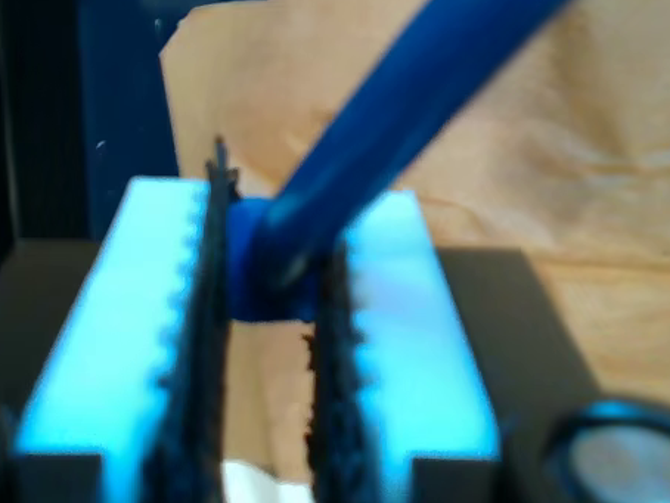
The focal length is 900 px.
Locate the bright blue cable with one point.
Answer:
[477, 21]

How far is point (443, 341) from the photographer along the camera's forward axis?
81 mm

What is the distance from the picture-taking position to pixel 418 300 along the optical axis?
0.09 m

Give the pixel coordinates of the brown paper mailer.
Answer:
[610,154]

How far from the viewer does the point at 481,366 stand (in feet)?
0.26

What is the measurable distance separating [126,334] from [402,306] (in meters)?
0.03

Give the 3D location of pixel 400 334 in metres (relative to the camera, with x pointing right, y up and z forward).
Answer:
(0.006, -0.007, 0.082)

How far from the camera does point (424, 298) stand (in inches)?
3.45

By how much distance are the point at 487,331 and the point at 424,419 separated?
0.01 m

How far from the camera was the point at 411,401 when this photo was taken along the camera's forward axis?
0.07m

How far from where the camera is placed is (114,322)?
0.08 m

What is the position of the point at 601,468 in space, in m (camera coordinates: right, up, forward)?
(0.018, -0.015, 0.063)

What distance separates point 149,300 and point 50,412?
1.7 cm

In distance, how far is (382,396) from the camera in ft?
0.24

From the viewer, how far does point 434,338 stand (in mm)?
82
